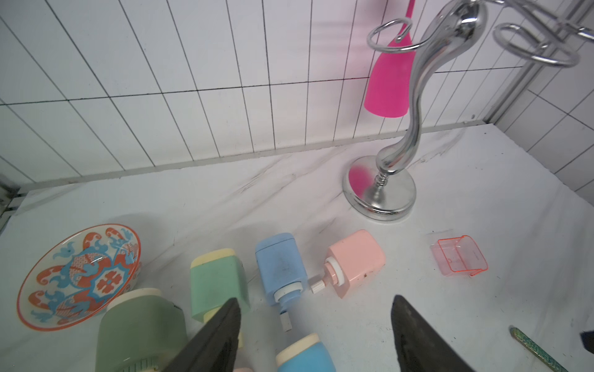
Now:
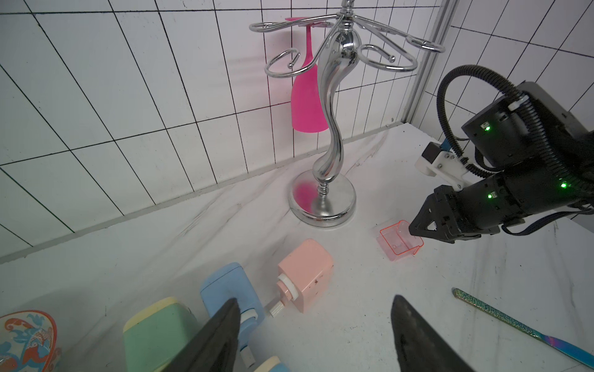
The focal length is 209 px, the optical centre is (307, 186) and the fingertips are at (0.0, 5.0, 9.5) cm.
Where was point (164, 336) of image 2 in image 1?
[222, 282]
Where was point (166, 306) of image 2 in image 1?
[226, 256]
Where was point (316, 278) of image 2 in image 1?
[365, 271]
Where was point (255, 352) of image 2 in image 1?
[293, 319]
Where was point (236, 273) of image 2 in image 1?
[289, 244]
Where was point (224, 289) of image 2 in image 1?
[277, 256]
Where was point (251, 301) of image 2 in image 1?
[300, 275]
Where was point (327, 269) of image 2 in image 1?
[378, 266]
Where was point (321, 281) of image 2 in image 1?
[369, 276]
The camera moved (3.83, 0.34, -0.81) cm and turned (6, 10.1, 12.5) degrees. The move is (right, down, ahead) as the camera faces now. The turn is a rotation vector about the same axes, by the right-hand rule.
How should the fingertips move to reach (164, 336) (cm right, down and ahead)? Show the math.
In image 1: (222, 282)
Lens distortion: small
Without the rotation = (222, 282) rotated by (-6, -10.1, -12.5) degrees = (198, 343)
Shift in x = 198 - 164 = 34 px
Pixels from centre = 198 - 307 = -109 px
Depth = (focal length * move right - pixels from centre * move ahead) / shift = (209 * 3.83 - (-109) * (-0.81)) / 34 = (800.47 - 88.29) / 34 = 712.18 / 34 = 20.9 cm
Right of the camera ≈ -14.4 cm
Down from the camera ≈ 14.1 cm
From the fingertips = (right, down, depth) - fingertips = (-14.4, 14.1, 20.9) - (0.0, 5.0, 9.5) = (-14.4, 9.1, 11.4) cm
Would the fingertips close on that exact spot? no
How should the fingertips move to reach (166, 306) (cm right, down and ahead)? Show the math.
In image 1: (226, 256)
Lens distortion: small
Without the rotation = (226, 256) rotated by (-6, -10.1, -12.5) degrees = (198, 311)
Shift in x = 198 - 166 = 32 px
Pixels from centre = 198 - 307 = -109 px
Depth = (focal length * move right - pixels from centre * move ahead) / shift = (209 * 3.83 - (-109) * (-0.81)) / 32 = (800.47 - 88.29) / 32 = 712.18 / 32 = 22.3 cm
Right of the camera ≈ -15.2 cm
Down from the camera ≈ 12.0 cm
From the fingertips = (right, down, depth) - fingertips = (-15.2, 12.0, 22.3) - (0.0, 5.0, 9.5) = (-15.2, 7.0, 12.8) cm
Would the fingertips close on that exact spot? no
